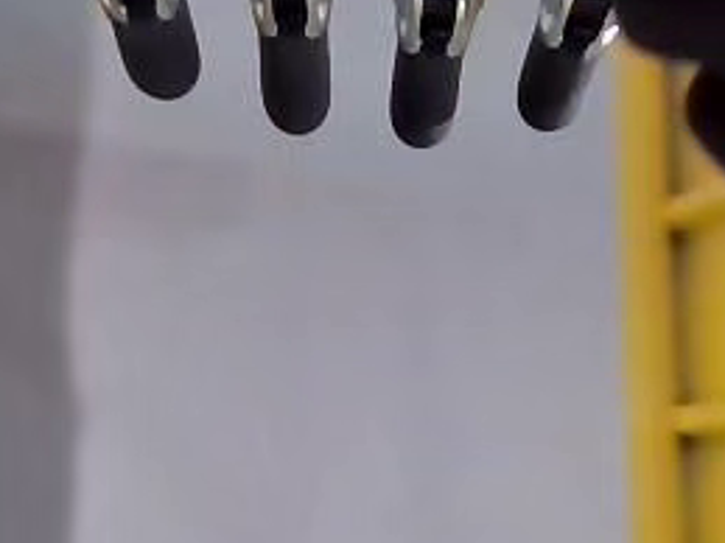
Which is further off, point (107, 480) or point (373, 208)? point (373, 208)
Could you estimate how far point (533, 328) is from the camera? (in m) 0.876
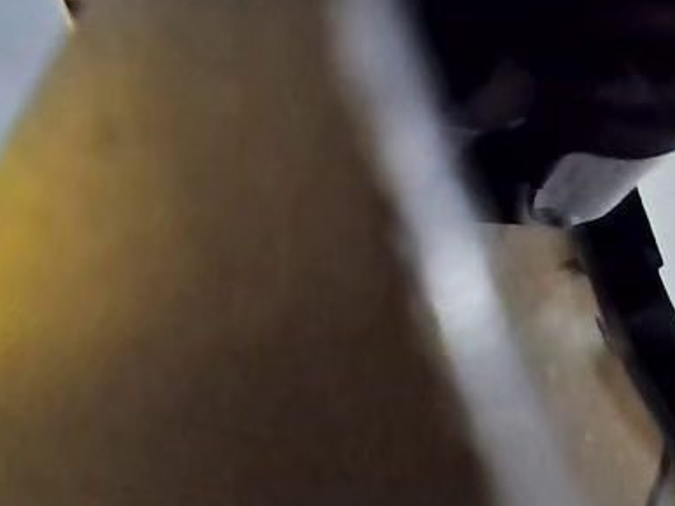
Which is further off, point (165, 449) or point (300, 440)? point (165, 449)
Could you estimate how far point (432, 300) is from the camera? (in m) 0.066
